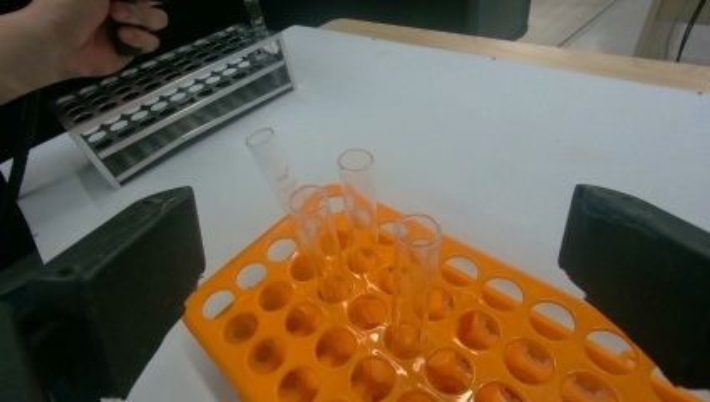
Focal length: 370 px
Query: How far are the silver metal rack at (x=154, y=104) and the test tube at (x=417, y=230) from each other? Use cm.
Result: I get 38.1 centimetres.
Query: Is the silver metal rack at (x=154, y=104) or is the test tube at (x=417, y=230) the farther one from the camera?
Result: The silver metal rack, I'd say.
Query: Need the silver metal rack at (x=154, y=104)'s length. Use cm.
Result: close to 24.0 centimetres
